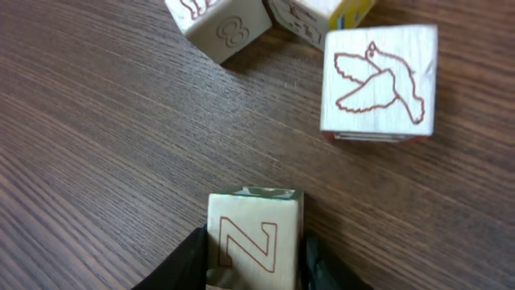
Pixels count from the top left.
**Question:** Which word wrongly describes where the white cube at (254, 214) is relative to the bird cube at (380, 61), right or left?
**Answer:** right

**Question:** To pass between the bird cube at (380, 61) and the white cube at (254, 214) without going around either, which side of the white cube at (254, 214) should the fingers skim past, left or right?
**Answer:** right

